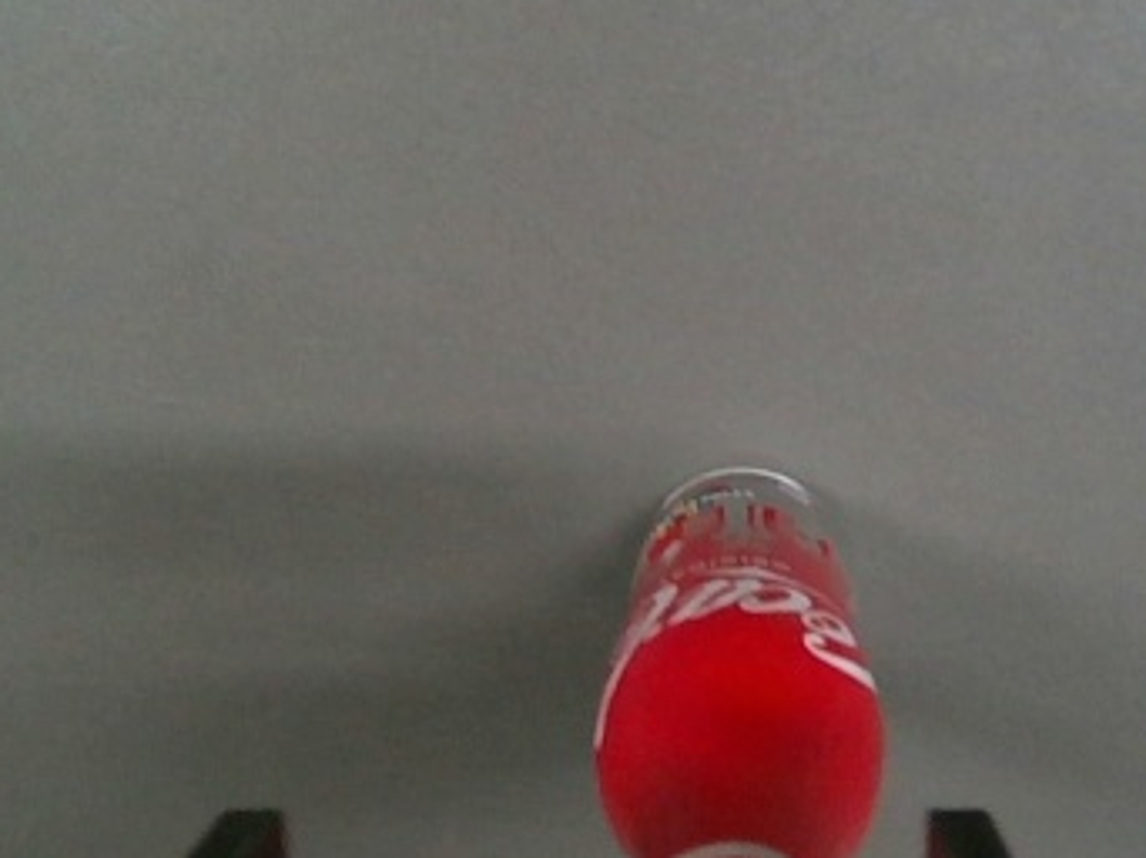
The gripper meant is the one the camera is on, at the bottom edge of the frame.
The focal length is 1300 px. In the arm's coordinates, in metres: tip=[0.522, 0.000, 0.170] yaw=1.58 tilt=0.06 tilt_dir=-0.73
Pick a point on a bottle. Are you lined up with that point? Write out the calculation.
Bottle: at (742, 705)
Going straight down, the gripper lands at: (637, 637)
Error right in the picture ≈ 0.018 m
Error up in the picture ≈ -0.003 m
Picture right, in the arm's axes = (cos(yaw), sin(yaw)) = (cos(1.58), sin(1.58)) = (-0.009, 1.000)
Picture up, in the arm's axes = (-sin(yaw), cos(yaw)) = (-1.000, -0.009)
Move = error right · picture right + error up · picture up = 0.018 · (-0.009, 1.000) + (-0.003) · (-1.000, -0.009) = (0.003, 0.018) m
New position = tip + move = (0.522, 0.000) + (0.003, 0.018) = (0.525, 0.018) m
Length of the move = √(0.003² + 0.018²) = 0.018 m
Lined up (within 0.02 m)? 0.018 < 0.02, so yes
